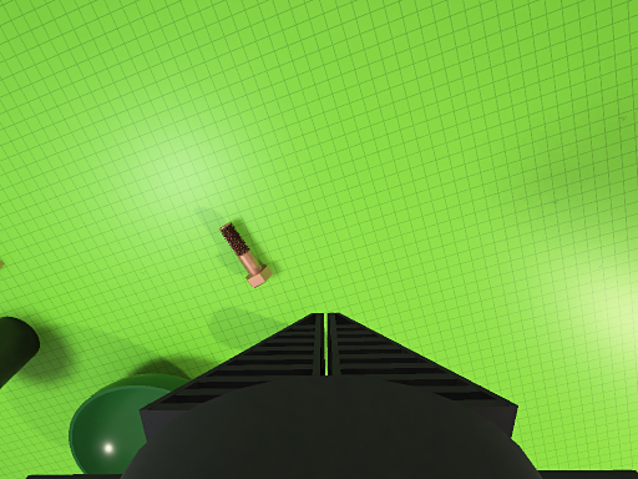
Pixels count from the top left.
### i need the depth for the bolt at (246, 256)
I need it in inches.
10.4 in.

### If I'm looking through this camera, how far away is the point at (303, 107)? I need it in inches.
9.5 in.

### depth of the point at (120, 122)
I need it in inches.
9.8 in.

